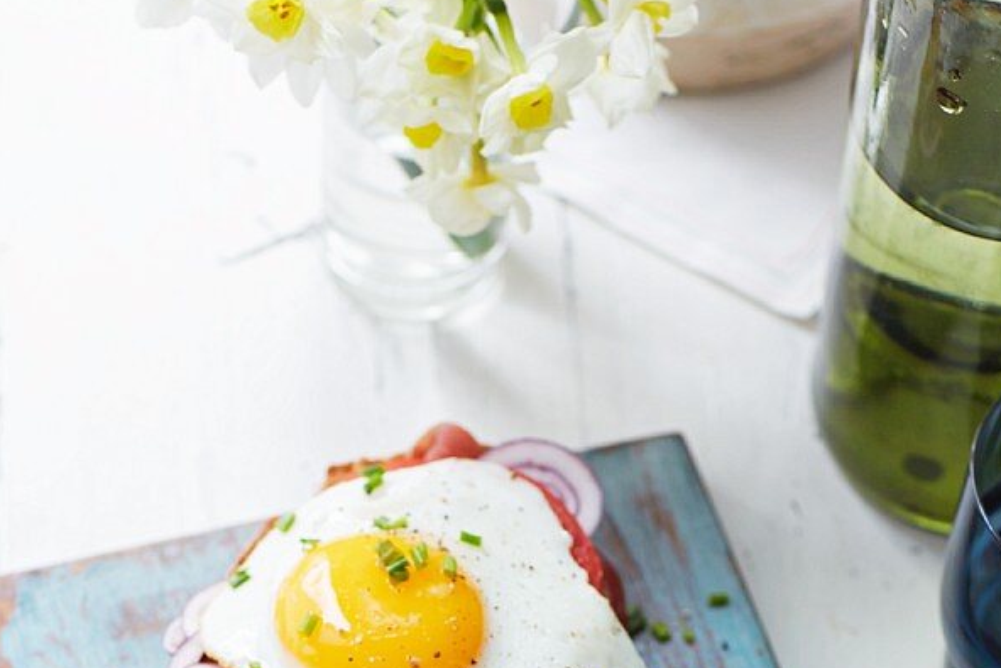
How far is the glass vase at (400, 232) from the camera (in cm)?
109.1
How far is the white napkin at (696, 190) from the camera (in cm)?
112.8
